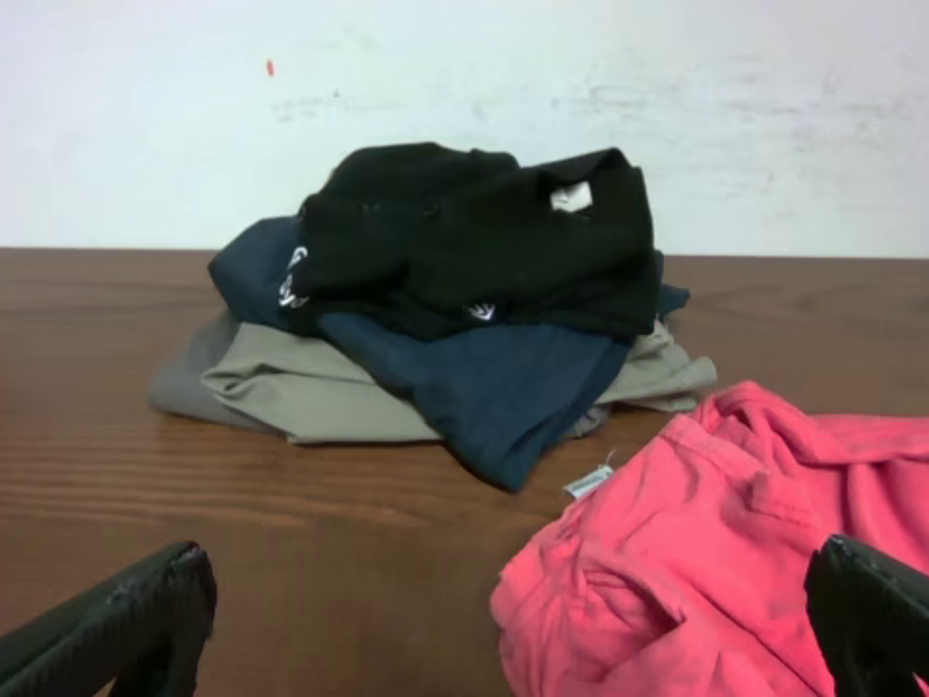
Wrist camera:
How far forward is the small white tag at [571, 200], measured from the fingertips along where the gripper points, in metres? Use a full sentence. The approach-axis offset between the TCP and the small white tag at [571, 200] is 0.352 m.
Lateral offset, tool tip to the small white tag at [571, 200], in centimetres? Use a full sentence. I need to move sideways to line up with the small white tag at [571, 200], and the move is 3.9 cm to the right.
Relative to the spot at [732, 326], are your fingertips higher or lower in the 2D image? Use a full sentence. In the 2D image, the fingertips appear lower than the spot at [732, 326].
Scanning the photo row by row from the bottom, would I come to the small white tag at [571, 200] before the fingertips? No.
